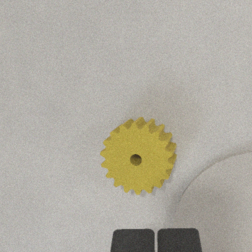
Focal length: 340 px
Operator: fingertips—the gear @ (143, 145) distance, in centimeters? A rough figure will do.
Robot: Around 5 centimetres.
